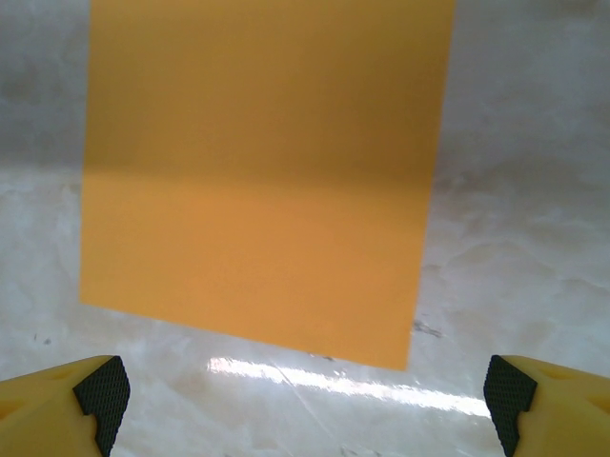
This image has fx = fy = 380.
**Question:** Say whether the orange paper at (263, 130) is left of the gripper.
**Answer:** yes

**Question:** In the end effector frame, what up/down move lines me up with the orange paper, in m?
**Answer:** 0.036 meters up relative to the gripper axis.

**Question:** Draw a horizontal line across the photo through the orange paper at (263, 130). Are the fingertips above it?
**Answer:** No.

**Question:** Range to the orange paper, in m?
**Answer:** Around 0.191 meters.

